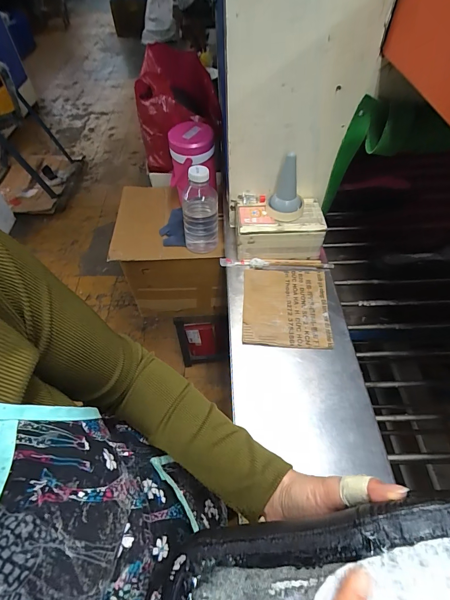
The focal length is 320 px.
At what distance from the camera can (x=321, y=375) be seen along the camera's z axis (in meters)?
0.580

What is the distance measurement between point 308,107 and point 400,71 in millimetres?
156

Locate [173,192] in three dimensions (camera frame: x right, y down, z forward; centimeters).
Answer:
(-17.3, -36.0, 107.0)

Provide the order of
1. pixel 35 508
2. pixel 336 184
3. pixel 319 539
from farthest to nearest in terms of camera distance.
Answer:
pixel 336 184, pixel 319 539, pixel 35 508

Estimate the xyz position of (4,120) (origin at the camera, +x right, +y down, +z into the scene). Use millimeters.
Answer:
(-1305, -1060, 1881)

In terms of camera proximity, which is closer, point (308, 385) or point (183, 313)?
point (308, 385)

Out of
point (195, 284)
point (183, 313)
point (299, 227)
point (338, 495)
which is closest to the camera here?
point (338, 495)

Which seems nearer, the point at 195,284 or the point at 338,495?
the point at 338,495

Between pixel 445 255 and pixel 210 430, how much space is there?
0.708 metres

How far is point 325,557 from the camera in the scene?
0.193m

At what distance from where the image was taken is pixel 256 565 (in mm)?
202

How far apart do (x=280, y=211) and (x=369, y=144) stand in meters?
0.212

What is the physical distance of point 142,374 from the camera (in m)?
0.347

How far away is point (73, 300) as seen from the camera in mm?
276

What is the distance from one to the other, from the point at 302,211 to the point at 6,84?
6.838 feet

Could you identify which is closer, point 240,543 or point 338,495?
point 240,543

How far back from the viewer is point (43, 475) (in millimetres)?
177

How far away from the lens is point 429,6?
1.348ft

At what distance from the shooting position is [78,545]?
180mm

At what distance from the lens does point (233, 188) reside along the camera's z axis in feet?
2.430

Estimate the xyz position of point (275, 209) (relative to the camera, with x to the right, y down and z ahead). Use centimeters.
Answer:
(11.3, -20.4, 71.8)

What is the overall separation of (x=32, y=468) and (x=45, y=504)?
0.026 m

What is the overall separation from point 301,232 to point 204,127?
16.46 inches
